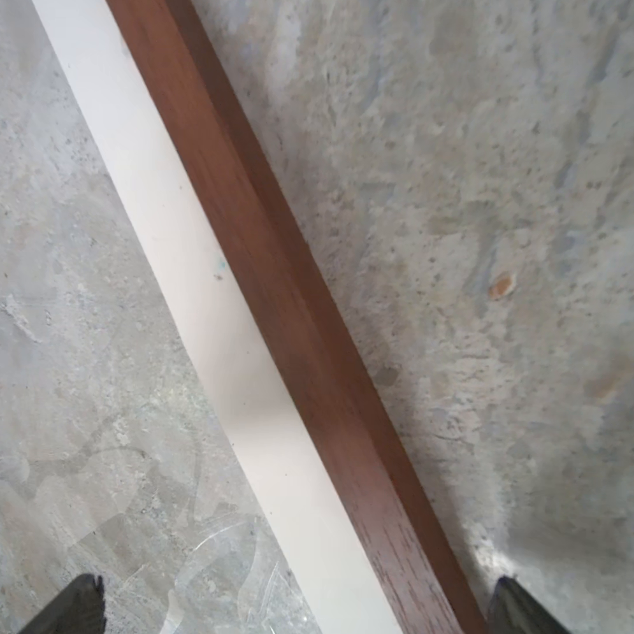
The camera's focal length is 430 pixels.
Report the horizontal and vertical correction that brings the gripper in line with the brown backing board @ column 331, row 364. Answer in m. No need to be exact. Right 0.01m, up 0.04m.
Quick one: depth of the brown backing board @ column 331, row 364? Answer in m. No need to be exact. ~0.11m.
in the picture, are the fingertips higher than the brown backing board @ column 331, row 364 No.
